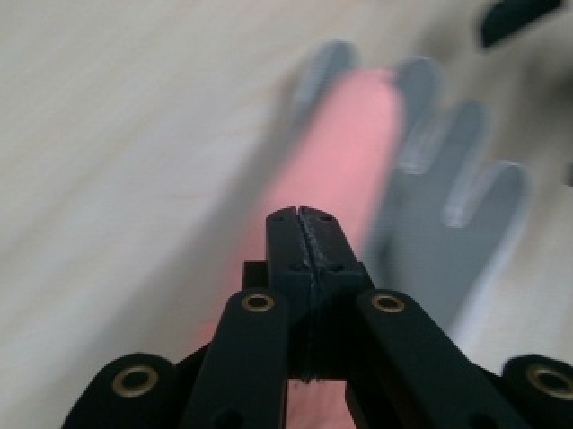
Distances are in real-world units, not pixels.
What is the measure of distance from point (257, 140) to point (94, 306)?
0.340 ft

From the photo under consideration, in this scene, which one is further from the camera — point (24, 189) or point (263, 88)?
point (263, 88)

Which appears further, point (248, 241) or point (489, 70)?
point (489, 70)

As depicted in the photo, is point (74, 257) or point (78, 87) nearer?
point (74, 257)

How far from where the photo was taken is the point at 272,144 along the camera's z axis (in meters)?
0.192

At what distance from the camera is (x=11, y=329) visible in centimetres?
14.0

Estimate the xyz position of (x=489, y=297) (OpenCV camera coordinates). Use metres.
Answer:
(0.093, 0.038, 0.184)

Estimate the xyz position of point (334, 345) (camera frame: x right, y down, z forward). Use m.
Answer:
(0.010, 0.027, 0.081)

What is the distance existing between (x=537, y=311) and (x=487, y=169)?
2.91 inches

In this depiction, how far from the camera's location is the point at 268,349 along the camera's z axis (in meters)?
0.060

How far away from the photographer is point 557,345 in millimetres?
181

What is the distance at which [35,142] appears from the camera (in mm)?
169

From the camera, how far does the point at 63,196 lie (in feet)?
0.533

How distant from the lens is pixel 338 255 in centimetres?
8.7

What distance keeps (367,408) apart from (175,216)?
4.81 inches

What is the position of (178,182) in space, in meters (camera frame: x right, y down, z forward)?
(-0.049, -0.015, 0.175)

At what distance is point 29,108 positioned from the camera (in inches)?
6.86

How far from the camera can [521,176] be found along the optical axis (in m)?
0.210

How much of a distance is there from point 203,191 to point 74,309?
0.072 m

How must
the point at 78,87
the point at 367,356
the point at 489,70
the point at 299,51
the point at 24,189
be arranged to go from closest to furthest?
the point at 367,356, the point at 24,189, the point at 78,87, the point at 299,51, the point at 489,70

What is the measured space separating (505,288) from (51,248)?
0.664ft

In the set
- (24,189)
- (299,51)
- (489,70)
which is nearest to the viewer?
(24,189)
